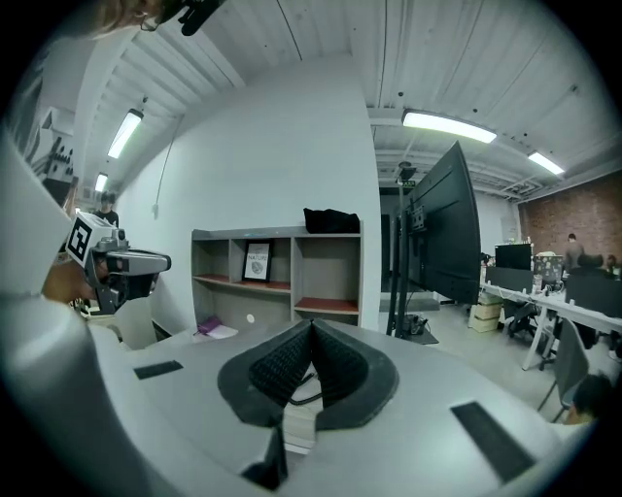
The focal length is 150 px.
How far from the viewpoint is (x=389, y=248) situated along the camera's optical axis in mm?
3385

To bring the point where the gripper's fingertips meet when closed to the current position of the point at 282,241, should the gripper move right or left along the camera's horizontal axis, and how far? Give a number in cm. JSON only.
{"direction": "left", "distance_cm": 13.2}

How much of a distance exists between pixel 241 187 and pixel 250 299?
2.073 ft

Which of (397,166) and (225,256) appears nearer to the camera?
(225,256)

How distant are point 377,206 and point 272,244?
0.517 m

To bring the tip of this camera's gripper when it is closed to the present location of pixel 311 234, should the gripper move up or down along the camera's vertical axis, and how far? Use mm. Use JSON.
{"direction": "up", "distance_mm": 106}

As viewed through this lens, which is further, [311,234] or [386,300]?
[386,300]

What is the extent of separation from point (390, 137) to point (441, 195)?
1737 millimetres

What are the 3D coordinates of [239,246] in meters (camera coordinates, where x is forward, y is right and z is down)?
(0.681, -0.353, -0.014)

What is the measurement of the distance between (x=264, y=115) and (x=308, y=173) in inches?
23.86

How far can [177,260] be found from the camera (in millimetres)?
915

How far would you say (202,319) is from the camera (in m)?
0.729

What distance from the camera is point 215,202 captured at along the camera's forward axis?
81.4 cm

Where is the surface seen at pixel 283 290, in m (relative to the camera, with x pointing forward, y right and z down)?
(0.558, -0.110, 0.164)

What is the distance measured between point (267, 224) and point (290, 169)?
0.307 metres

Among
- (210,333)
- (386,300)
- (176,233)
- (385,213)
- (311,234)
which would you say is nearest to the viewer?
(311,234)

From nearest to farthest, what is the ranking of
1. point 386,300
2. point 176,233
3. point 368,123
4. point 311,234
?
point 311,234, point 368,123, point 176,233, point 386,300

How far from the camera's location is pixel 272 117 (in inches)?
28.92

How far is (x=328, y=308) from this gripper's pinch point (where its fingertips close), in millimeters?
466

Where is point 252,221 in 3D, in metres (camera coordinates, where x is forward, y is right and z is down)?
(0.738, -0.312, -0.144)

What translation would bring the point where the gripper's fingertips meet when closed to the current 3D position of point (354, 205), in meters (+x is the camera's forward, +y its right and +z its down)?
(0.514, 0.197, -0.246)

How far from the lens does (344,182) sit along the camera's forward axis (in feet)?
2.070

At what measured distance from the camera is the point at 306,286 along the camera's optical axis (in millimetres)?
663

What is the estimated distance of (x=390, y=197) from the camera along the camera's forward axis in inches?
123.55

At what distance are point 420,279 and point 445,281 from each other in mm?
280

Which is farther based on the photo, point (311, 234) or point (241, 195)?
point (241, 195)

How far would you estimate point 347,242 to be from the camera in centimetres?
62.3
